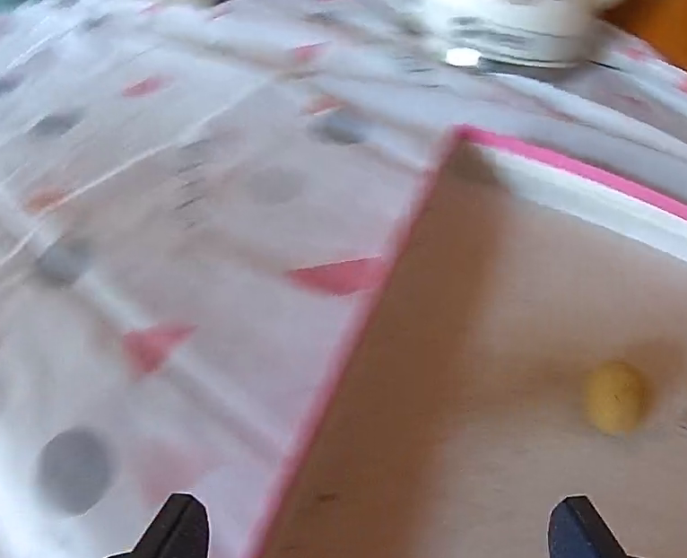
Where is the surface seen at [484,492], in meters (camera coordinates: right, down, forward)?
(0.046, 0.069, 0.166)

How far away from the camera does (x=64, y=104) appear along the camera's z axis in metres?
0.328

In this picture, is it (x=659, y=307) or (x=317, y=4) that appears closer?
(x=659, y=307)

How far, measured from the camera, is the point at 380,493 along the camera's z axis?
6.44 inches

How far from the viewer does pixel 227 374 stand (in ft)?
0.630

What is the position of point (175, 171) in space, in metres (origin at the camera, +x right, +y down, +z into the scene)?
(-0.088, -0.057, 0.277)

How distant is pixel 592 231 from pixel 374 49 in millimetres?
217

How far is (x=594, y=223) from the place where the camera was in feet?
0.883

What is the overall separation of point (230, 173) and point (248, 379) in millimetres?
127

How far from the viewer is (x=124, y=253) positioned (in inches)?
9.10

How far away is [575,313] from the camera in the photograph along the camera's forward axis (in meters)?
0.225

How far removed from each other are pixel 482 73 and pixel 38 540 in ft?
1.315

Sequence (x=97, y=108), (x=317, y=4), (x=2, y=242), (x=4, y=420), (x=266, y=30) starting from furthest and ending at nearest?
(x=317, y=4), (x=266, y=30), (x=97, y=108), (x=2, y=242), (x=4, y=420)

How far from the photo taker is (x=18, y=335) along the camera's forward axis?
0.196 metres

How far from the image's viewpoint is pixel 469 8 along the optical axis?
1.216 ft

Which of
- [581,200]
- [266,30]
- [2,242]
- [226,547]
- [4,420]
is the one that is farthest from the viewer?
[266,30]

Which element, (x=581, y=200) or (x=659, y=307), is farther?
(x=581, y=200)

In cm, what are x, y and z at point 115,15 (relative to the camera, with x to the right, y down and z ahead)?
(-21.2, -25.0, 44.0)

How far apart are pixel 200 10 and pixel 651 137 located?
0.382 metres

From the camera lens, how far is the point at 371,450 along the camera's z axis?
17.4 cm

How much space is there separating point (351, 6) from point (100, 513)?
457 mm

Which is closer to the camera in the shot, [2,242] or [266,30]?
[2,242]

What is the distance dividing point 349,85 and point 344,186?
107 mm
